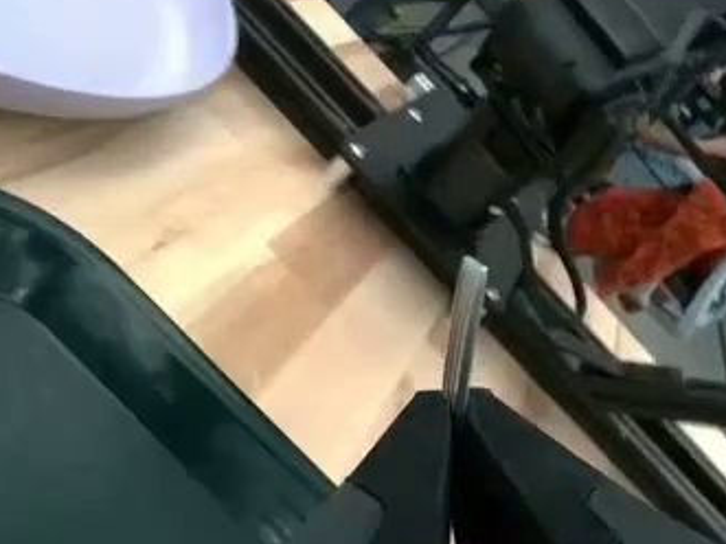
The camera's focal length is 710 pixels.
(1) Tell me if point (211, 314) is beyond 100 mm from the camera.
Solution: yes
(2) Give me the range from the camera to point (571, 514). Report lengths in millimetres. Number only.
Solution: 65
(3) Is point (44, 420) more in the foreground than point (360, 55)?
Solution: yes
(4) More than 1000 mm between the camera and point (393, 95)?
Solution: no
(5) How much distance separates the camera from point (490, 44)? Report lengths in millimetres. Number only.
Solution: 367
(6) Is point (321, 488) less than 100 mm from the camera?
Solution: no
